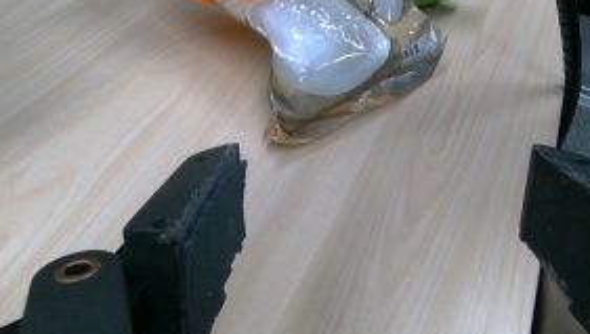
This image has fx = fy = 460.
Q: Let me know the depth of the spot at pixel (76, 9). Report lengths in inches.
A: 13.0
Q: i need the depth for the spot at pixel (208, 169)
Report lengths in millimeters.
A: 92
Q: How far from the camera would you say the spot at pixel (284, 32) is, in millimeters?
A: 254
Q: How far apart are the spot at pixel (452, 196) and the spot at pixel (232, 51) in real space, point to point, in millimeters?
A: 173
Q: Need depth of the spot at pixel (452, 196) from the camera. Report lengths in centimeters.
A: 24.7
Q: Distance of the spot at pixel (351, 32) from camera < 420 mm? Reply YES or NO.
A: YES
